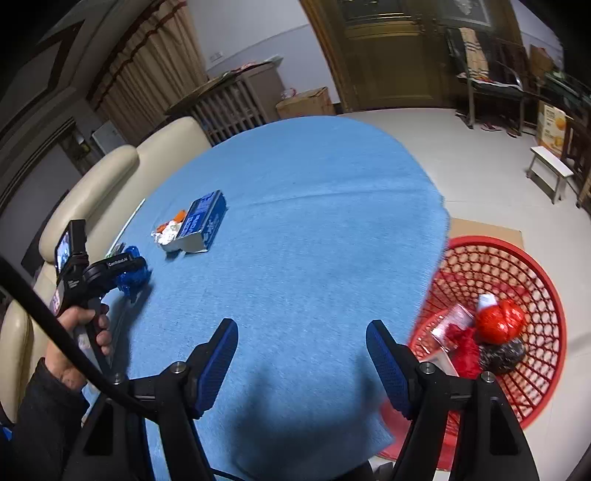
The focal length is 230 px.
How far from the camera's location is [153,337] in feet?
0.807

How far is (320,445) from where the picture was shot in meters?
0.122

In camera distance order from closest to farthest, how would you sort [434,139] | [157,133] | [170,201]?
[170,201], [157,133], [434,139]

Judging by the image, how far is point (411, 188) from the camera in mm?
241

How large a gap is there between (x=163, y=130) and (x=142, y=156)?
0.184 m

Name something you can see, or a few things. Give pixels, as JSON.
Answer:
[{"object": "red bag", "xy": [499, 320]}, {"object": "red basket", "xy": [547, 296]}, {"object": "black bag", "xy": [506, 353]}]

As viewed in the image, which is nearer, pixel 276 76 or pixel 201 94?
pixel 201 94

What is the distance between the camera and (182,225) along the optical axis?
12.11 inches

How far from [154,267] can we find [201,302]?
17.7cm

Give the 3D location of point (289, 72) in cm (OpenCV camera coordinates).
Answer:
(-10.6, -205.5, 186.7)

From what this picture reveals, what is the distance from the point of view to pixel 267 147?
0.483m

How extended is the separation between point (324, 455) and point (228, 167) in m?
0.548

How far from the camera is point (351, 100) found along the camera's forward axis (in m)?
2.001

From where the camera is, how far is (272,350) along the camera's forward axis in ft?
0.605

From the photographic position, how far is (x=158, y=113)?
2501mm

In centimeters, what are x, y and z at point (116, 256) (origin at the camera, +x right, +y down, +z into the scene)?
(-24.3, -0.4, 23.2)

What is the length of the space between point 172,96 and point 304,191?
348.8cm

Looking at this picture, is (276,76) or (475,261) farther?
(276,76)
